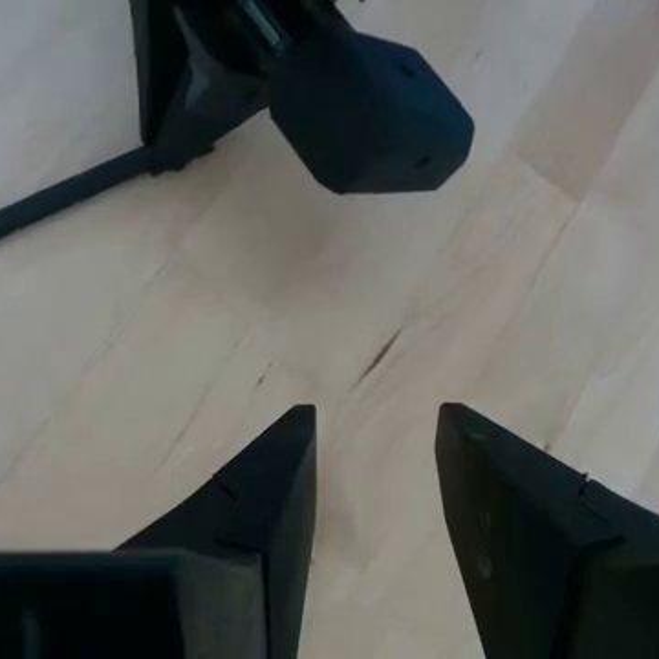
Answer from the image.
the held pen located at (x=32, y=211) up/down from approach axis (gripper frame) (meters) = 0.021 up
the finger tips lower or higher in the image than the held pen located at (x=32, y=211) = lower
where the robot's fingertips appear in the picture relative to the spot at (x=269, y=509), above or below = above
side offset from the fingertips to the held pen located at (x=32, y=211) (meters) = 0.127 to the left
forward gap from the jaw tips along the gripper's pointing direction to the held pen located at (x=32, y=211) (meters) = 0.144
